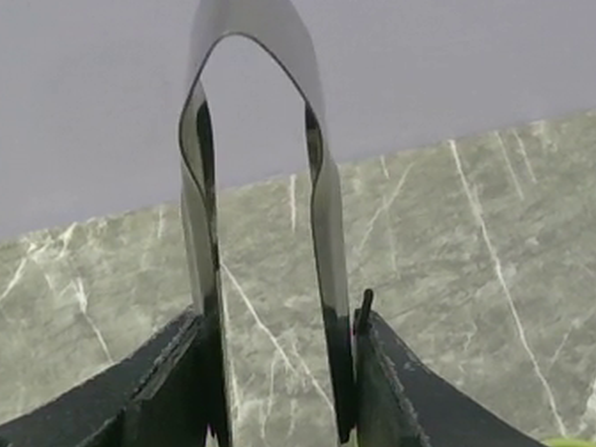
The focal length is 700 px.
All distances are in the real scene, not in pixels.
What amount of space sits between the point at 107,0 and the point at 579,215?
0.39m

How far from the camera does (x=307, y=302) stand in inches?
19.09

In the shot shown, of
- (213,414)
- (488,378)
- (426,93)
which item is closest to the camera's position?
(213,414)

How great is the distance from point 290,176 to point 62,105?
0.19 m

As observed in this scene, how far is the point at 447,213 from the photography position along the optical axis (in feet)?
1.81

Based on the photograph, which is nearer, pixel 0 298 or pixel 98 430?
pixel 98 430

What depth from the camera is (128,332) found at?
1.524 feet

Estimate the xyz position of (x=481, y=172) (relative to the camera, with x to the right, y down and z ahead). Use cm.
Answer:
(15.6, -4.3, 58.7)

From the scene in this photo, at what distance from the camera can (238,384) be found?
438 millimetres

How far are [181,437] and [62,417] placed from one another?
0.092 ft

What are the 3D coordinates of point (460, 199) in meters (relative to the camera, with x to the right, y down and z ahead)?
(0.132, -0.019, 0.563)

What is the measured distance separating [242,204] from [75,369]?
183 millimetres

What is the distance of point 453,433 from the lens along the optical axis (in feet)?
0.26

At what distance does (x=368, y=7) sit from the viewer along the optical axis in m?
0.50

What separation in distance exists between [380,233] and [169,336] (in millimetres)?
421

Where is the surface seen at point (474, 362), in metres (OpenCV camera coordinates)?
(0.116, 0.092, 0.453)

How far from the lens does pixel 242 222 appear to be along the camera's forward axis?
0.54 meters

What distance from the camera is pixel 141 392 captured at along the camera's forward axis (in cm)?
9.5

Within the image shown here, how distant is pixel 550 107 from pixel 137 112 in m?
0.38

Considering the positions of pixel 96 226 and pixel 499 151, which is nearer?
pixel 96 226

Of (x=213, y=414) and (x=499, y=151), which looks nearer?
(x=213, y=414)

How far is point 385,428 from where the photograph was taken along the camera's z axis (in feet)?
0.29

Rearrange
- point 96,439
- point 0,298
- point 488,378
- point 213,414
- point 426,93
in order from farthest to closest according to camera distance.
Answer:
point 426,93 > point 0,298 > point 488,378 > point 213,414 > point 96,439
